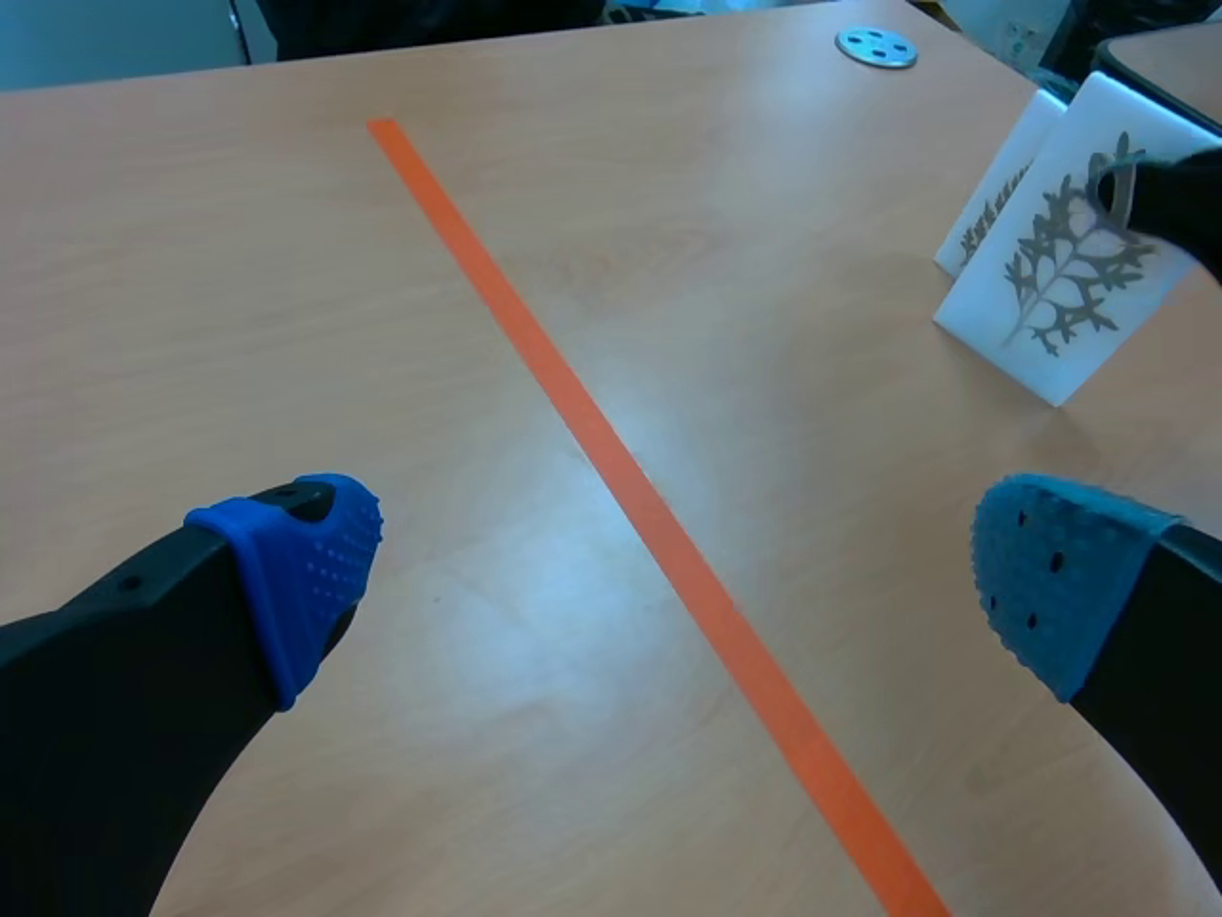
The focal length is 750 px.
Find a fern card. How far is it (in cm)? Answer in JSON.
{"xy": [1058, 285], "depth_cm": 39.6}
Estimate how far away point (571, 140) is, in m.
0.514
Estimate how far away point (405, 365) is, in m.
0.375
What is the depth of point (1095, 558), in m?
0.091
